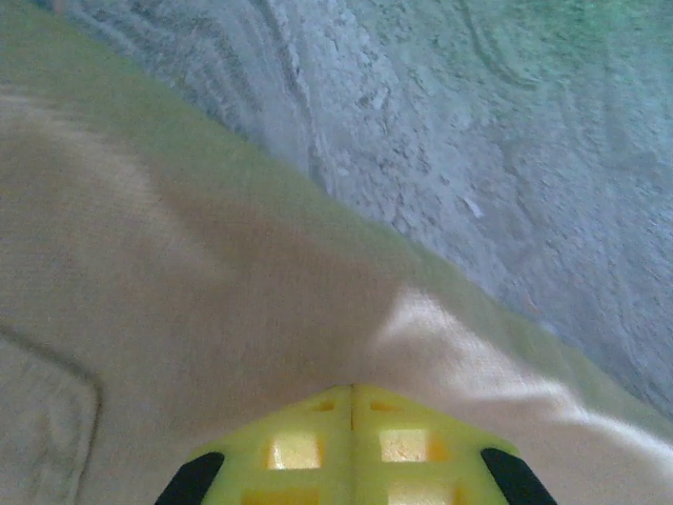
Question: Give the depth of the trousers at (210,295) relative to the camera.
[A] 20.1 centimeters
[B] 40.9 centimeters
[C] 9.9 centimeters
Answer: [C]

Question: Give the depth of the spot at (6,208) relative to the camera.
[A] 2.8 centimeters
[B] 8.3 centimeters
[C] 1.6 centimeters
[D] 4.8 centimeters
Answer: [B]

Question: Give the depth of the spot at (223,62) relative to the camera.
[A] 9.3 centimeters
[B] 15.4 centimeters
[C] 5.6 centimeters
Answer: [A]

Question: Give the depth of the spot at (329,447) relative to the camera.
[A] 3.8 centimeters
[B] 6.5 centimeters
Answer: [B]

Question: Give the depth of the spot at (76,172) relative to the camera.
[A] 2.1 centimeters
[B] 4.2 centimeters
[C] 16.9 centimeters
[D] 8.4 centimeters
Answer: [D]

Question: Give the depth of the spot at (183,455) relative to the camera.
[A] 47.5 centimeters
[B] 5.0 centimeters
[C] 10.6 centimeters
[D] 22.4 centimeters
Answer: [C]

Question: Is the spot at (600,198) less than 9.6 centimeters out from the lens?
[A] Yes
[B] No
Answer: [B]

Question: the camera and the spot at (158,375) more than 20 centimeters apart?
[A] Yes
[B] No
Answer: [B]

